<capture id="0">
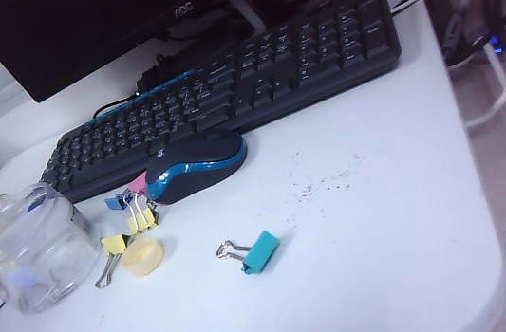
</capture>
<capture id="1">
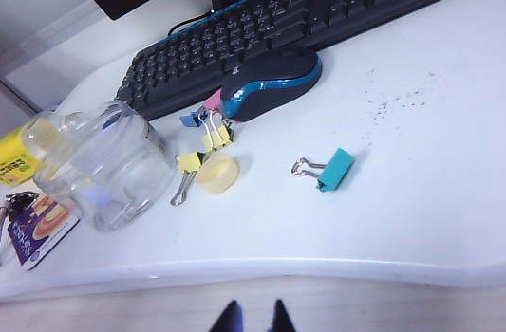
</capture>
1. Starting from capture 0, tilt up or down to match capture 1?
down
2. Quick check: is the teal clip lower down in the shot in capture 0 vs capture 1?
yes
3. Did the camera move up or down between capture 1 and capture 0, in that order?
up
